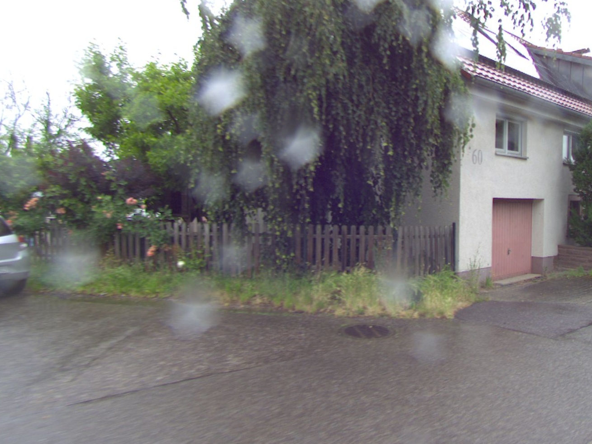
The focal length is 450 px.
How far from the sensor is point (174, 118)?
1179 cm

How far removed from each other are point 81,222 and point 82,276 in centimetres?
127

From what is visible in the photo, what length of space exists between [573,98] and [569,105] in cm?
198

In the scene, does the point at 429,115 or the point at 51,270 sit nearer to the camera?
the point at 429,115

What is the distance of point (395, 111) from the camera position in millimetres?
6965

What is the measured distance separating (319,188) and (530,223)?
6460 mm

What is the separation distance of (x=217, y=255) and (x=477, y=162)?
18.3 ft

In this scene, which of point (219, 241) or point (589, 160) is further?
point (589, 160)

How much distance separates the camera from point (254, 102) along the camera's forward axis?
654cm

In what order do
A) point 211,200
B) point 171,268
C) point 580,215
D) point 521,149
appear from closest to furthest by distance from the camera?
1. point 211,200
2. point 171,268
3. point 521,149
4. point 580,215

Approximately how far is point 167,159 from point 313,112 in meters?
5.52

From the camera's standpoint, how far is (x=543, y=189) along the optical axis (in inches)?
427

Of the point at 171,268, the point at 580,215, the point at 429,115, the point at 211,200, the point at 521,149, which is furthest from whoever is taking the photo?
the point at 580,215

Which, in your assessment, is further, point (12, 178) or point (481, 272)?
point (12, 178)

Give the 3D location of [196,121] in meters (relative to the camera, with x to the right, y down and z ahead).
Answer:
(-1.74, -1.71, 8.13)

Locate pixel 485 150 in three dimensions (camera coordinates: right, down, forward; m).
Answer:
(4.04, -1.47, 9.19)

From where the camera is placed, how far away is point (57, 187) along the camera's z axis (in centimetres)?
944

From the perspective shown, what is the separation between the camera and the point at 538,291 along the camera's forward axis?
8.30 meters

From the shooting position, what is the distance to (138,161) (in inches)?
396

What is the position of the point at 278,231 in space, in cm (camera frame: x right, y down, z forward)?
(-33, 17, 861)

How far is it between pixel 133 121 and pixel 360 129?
6.10 meters

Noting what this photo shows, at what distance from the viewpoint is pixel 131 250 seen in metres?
9.43

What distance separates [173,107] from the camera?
1036 cm
